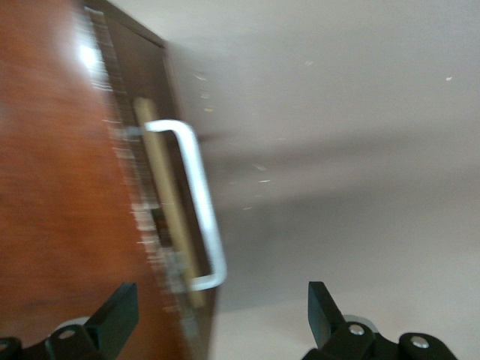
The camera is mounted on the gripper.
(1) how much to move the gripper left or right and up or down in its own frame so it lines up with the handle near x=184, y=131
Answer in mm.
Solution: 38 left and 98 up
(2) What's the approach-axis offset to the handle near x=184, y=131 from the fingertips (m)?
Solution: 0.084
